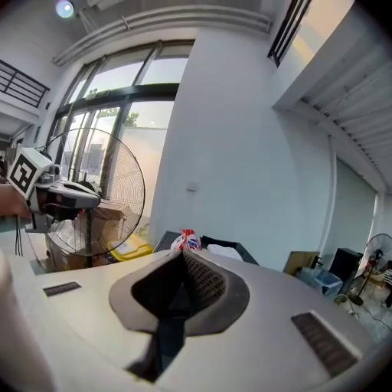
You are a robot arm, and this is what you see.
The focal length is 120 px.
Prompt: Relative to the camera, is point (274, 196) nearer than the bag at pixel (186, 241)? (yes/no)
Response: no

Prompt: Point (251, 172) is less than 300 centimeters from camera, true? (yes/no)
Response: yes

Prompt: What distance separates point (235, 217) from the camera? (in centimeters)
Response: I'd say 114.5 centimeters.

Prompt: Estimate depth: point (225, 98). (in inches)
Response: It's about 43.3 inches away.

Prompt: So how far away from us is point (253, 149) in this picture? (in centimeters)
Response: That's 112.0 centimeters.

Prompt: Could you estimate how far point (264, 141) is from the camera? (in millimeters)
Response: 1115 millimeters or so.

